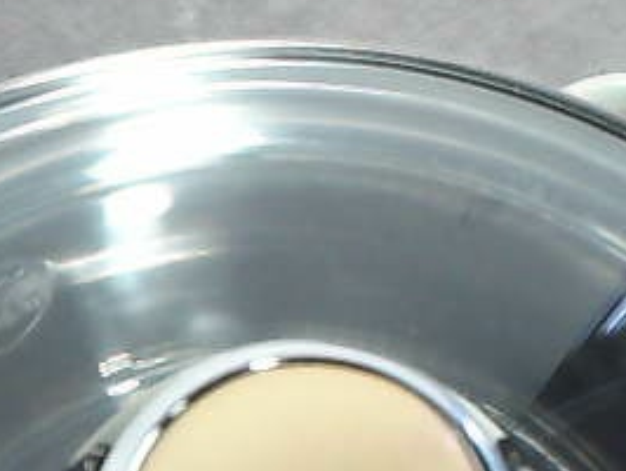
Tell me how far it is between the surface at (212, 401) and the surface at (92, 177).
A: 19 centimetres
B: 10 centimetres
B: 10 centimetres
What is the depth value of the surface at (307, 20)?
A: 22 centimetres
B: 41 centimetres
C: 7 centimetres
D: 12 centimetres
B: 41 centimetres
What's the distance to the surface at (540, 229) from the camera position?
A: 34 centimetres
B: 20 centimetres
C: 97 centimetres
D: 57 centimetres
B: 20 centimetres
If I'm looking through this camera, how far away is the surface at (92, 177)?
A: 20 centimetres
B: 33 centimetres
A: 20 centimetres
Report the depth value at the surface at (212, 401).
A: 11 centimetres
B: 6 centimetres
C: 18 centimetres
A: 11 centimetres
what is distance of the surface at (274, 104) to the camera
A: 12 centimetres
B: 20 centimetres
B: 20 centimetres
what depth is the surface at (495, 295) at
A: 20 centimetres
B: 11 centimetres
A: 20 centimetres
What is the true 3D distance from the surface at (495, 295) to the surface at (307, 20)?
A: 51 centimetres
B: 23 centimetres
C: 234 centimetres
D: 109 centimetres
B: 23 centimetres
